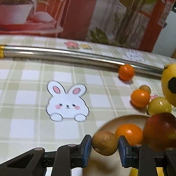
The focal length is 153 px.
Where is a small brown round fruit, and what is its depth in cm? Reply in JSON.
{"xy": [105, 143], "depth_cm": 13.2}
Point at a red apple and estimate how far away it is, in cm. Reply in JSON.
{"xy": [163, 132], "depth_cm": 17.2}
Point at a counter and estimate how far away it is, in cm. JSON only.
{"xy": [5, 111], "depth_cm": 18.6}
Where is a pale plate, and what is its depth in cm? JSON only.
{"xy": [127, 120], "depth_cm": 21.8}
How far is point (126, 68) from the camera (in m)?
0.313
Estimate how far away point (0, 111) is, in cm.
18.4
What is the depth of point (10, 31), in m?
0.461
